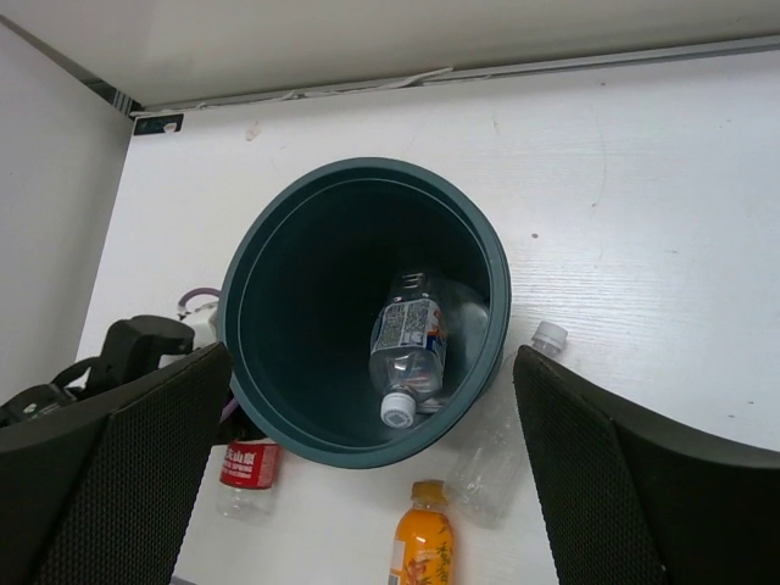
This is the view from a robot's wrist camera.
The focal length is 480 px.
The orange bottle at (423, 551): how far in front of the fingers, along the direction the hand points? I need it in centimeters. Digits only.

2.1

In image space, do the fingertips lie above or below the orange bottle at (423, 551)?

above

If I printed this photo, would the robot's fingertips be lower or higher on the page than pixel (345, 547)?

higher

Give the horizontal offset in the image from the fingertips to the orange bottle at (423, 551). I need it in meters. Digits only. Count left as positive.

-0.039

